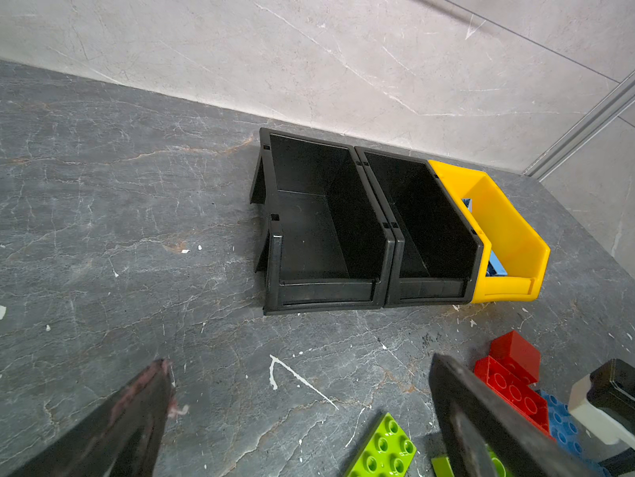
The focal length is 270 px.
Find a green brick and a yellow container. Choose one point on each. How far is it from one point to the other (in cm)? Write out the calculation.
Green brick: pixel (387, 452), depth ≈ 20.7 cm
Yellow container: pixel (506, 232), depth ≈ 37.9 cm
Gap in the image plane ≈ 27.3 cm
Depth gap = 37.9 − 20.7 = 17.2 cm
Total distance = √(gap in the image plane² + depth gap²) = √(27.3² + 17.2²) = 32.3 cm
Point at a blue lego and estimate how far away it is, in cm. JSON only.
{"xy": [564, 431], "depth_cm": 25.7}
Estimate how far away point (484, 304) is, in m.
0.354
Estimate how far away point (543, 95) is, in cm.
57.6
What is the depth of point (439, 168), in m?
0.383
